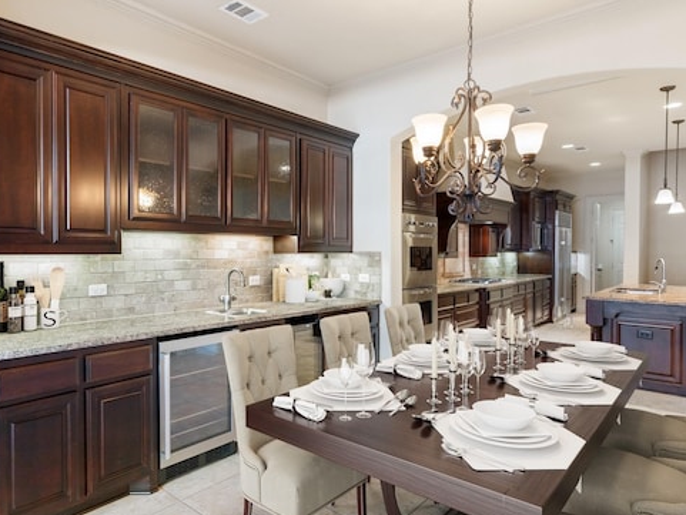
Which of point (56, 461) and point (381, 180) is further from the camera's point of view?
point (381, 180)

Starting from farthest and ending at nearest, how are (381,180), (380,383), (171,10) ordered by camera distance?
(381,180) > (171,10) > (380,383)

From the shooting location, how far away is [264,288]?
4201mm

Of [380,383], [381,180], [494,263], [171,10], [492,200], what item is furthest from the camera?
[494,263]

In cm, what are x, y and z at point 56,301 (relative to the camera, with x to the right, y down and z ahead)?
(-170, 26, 264)

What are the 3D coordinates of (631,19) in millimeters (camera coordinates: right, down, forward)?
(1890, -1576, 3295)

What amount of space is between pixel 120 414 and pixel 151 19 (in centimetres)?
266

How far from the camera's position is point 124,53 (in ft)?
10.2

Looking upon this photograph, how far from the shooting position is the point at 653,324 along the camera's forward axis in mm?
4831

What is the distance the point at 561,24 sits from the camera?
3511 mm

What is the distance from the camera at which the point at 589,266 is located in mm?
10497

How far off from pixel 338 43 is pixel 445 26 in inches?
32.4

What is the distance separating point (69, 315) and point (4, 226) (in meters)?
0.77

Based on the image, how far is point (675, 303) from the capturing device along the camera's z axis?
4659mm

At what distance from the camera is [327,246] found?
4.32 metres

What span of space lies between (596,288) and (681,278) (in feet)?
8.11

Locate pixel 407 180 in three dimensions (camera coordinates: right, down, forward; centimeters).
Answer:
(62, -76, 470)

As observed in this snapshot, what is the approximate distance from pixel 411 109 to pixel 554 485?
3.56 m

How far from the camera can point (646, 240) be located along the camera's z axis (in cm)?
824

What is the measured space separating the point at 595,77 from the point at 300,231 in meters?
2.48

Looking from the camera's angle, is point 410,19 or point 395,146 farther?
point 395,146

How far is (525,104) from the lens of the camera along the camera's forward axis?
5.37 metres
